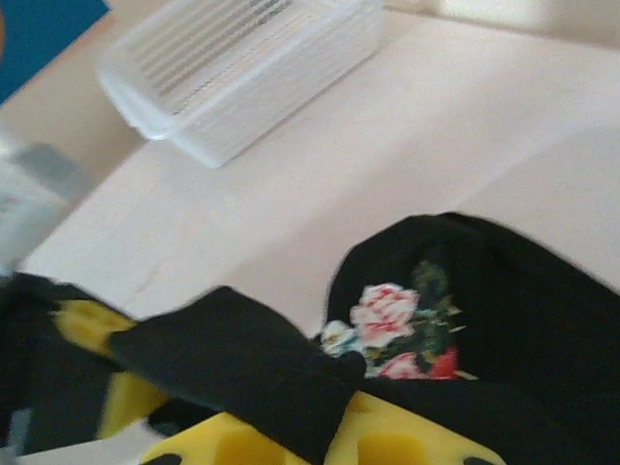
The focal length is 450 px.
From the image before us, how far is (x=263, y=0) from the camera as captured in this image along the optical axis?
0.674 metres

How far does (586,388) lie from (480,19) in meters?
0.456

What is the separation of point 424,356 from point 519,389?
0.285 feet

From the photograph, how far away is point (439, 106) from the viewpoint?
0.502 meters

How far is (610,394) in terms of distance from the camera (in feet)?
0.951

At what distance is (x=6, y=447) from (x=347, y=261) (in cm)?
25.5

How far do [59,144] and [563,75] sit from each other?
25.44 inches

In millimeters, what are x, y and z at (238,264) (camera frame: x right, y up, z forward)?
(-76, -34, 470)

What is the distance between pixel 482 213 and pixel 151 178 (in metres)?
0.418

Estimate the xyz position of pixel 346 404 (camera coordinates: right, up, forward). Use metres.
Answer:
(0.007, -0.030, 0.077)

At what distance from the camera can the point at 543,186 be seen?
1.338ft

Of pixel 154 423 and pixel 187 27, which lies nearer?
pixel 154 423

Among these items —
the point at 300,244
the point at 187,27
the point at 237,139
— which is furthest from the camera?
the point at 187,27

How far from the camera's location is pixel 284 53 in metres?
0.467

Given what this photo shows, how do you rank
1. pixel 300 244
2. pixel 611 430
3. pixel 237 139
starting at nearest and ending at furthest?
1. pixel 611 430
2. pixel 300 244
3. pixel 237 139

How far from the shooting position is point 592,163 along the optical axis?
0.404m

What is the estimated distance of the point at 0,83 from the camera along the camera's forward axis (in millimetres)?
554

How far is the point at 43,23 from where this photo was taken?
56.5cm

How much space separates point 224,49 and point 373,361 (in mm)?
559

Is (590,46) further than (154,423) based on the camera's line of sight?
Yes

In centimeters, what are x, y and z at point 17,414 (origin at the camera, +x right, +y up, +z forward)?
(-12.1, -7.6, 18.1)

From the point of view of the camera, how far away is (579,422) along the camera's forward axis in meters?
0.281
